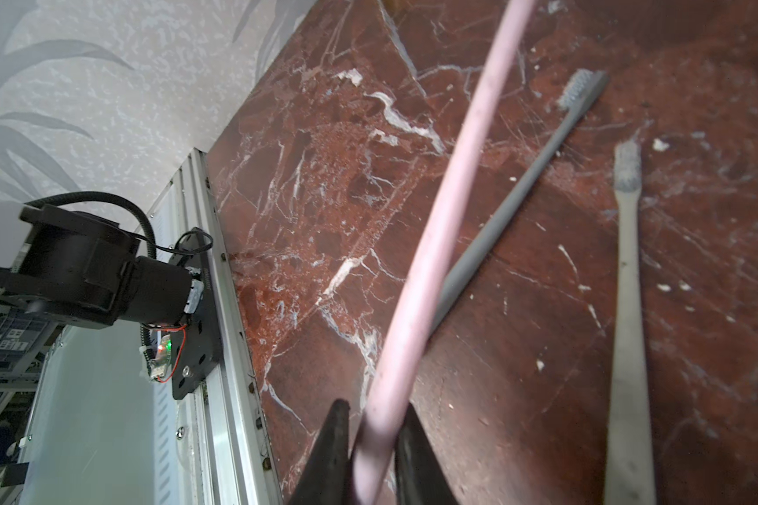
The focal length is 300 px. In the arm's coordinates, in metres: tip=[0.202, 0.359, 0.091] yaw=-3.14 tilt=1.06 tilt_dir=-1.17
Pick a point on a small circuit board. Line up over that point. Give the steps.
Small circuit board: pixel (160, 349)
Where the gripper would land: (459, 410)
Offset right in the image ~ -0.333 m
Offset up in the image ~ 0.053 m
Image right, in the arm's axes = (cos(yaw), sin(yaw)) = (cos(-3.14), sin(-3.14)) = (-1.000, -0.002)
Image up, in the arm's axes = (-sin(yaw), cos(yaw)) = (0.002, -1.000)
Move = offset right * image right + offset up * image up = -0.333 * (-1.000, -0.002) + 0.053 * (0.002, -1.000) = (0.333, -0.052) m
New position = tip + move = (0.202, 0.359) + (0.333, -0.052) = (0.535, 0.307) m
Length of the move = sqrt(0.333**2 + (-0.052)**2) = 0.337 m
Lined up before moving (within 0.02 m)? 0.337 >= 0.02, so no
